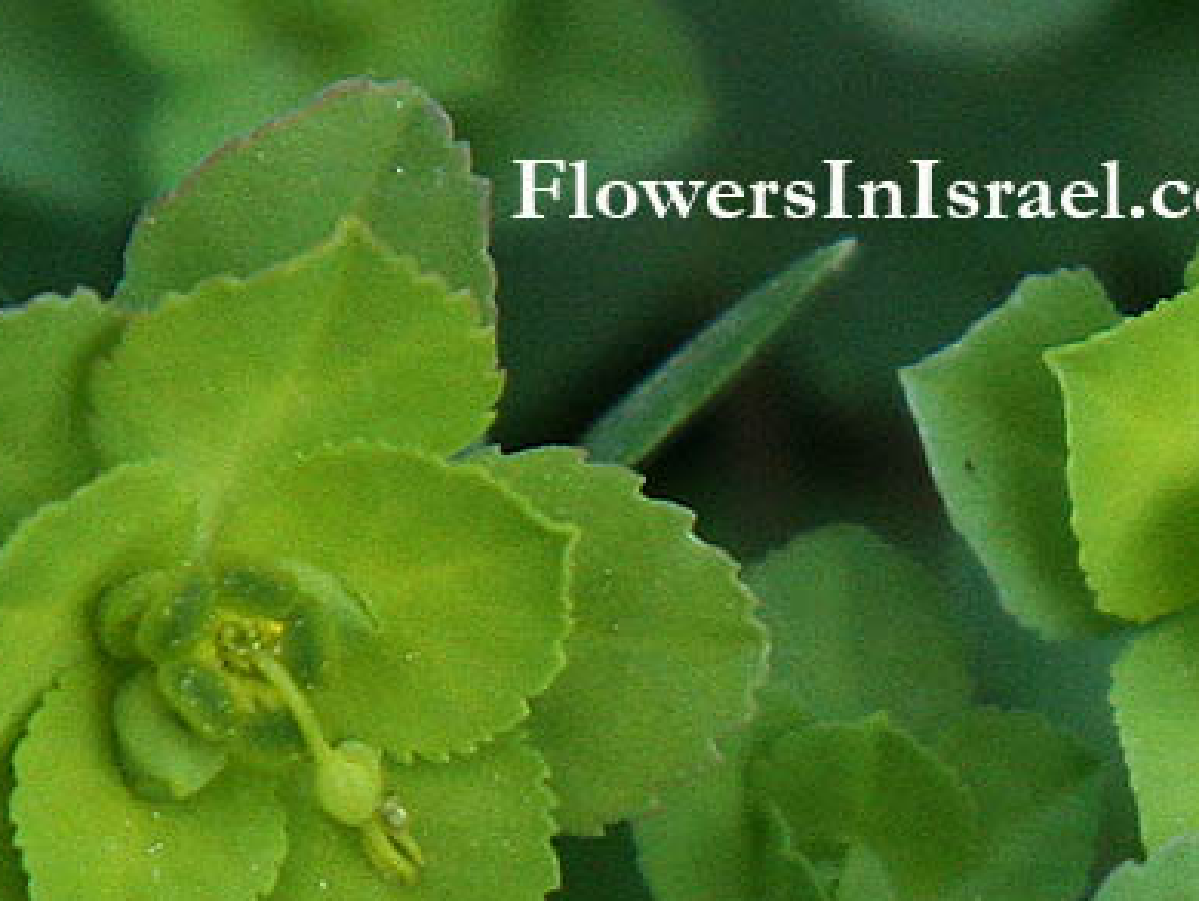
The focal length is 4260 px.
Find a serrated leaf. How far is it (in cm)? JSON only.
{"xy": [296, 367], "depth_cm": 13.7}
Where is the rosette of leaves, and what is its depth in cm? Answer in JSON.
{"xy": [846, 822], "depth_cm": 15.1}
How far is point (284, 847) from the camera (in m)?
0.14
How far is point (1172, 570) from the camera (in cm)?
15.0
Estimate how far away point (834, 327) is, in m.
0.20
